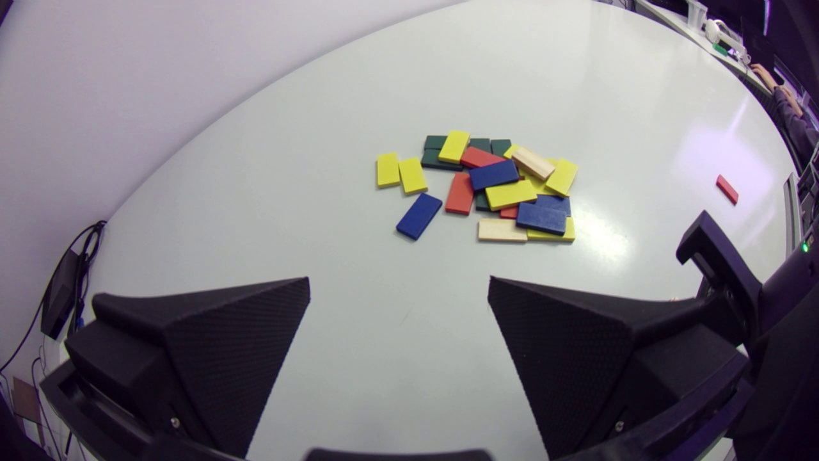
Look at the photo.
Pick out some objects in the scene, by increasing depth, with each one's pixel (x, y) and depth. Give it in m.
1. yellow block: [569, 236], 0.204 m
2. blue block: [530, 216], 0.218 m
3. blue block: [555, 202], 0.225 m
4. yellow block: [489, 229], 0.227 m
5. yellow block: [560, 180], 0.230 m
6. yellow block: [504, 196], 0.234 m
7. blue block: [506, 171], 0.241 m
8. blue block: [419, 216], 0.247 m
9. red block: [460, 198], 0.249 m
10. red block: [473, 157], 0.267 m
11. yellow block: [413, 179], 0.273 m
12. yellow block: [456, 142], 0.282 m
13. dark green block: [429, 159], 0.285 m
14. yellow block: [388, 171], 0.286 m
15. dark green block: [432, 141], 0.298 m

